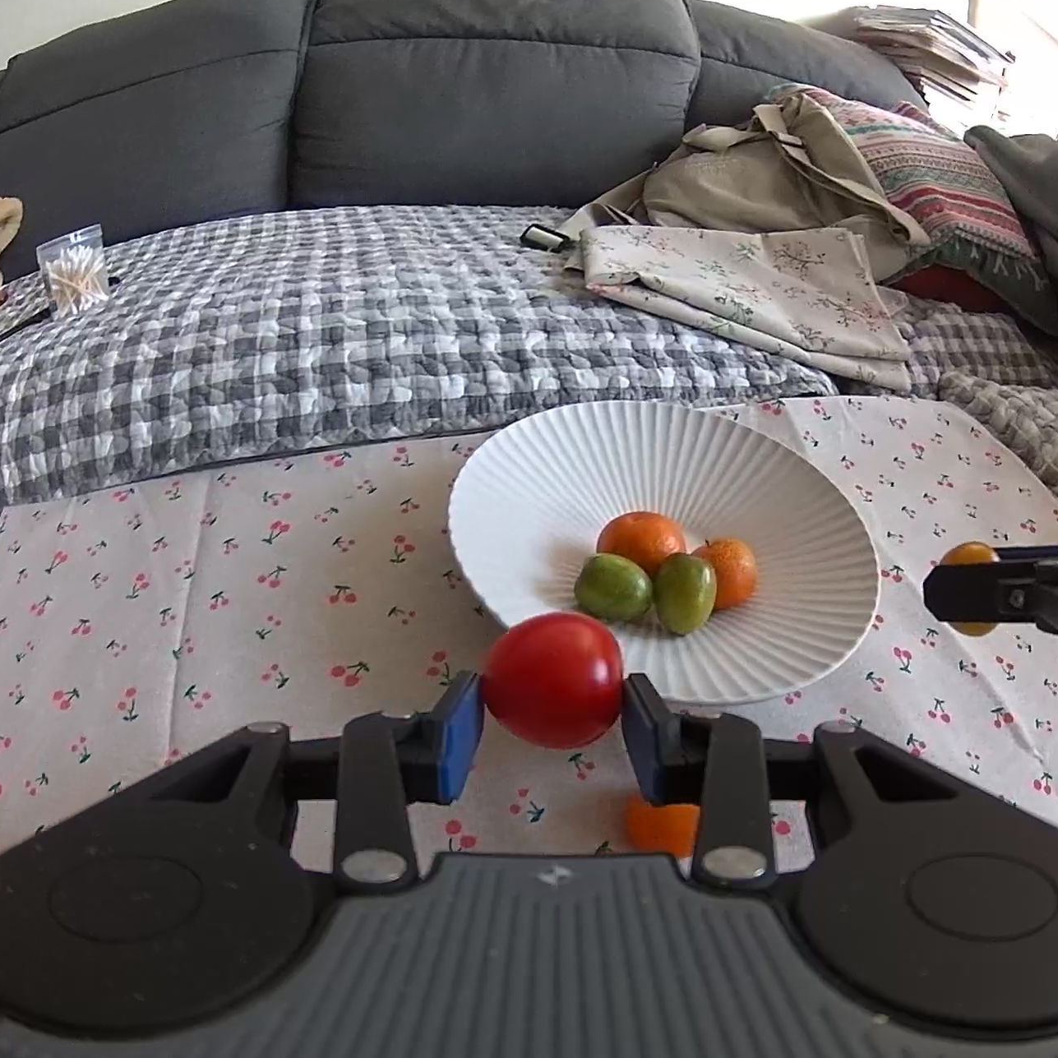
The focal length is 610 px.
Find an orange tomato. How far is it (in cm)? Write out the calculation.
Location: (645, 540)
Edge pixels: (608, 523), (672, 553)
Apparent span = √((672 − 608)² + (553 − 523)²) = 71 px
Real span ≈ 3.3 cm
Depth = focal length × real span ÷ apparent span = 610 × 3.3 ÷ 71 = 28.4 cm
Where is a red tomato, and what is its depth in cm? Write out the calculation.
Location: (550, 681)
Edge pixels: (481, 671), (621, 686)
Apparent span = √((621 − 481)² + (686 − 671)²) = 141 px
Real span ≈ 3.4 cm
Depth = focal length × real span ÷ apparent span = 610 × 3.4 ÷ 141 = 14.7 cm
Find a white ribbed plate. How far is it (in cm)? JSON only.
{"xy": [536, 496], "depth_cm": 32.2}
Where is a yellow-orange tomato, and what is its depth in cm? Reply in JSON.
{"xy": [974, 551], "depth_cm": 16.3}
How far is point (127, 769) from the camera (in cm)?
20.4
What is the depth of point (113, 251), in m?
0.586
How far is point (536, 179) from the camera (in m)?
0.730
